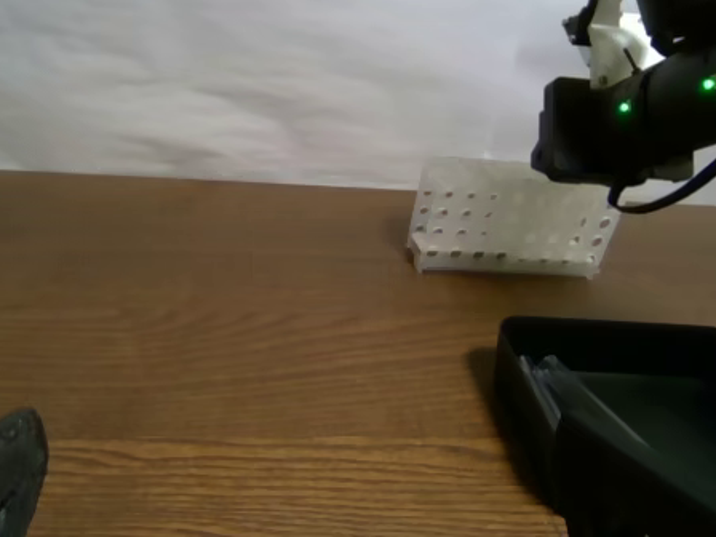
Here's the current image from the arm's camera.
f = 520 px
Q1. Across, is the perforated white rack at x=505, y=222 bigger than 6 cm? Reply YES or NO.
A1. YES.

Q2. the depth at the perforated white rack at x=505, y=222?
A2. 0.470 m or so.

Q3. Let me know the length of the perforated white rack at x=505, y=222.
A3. Approximately 0.186 m.

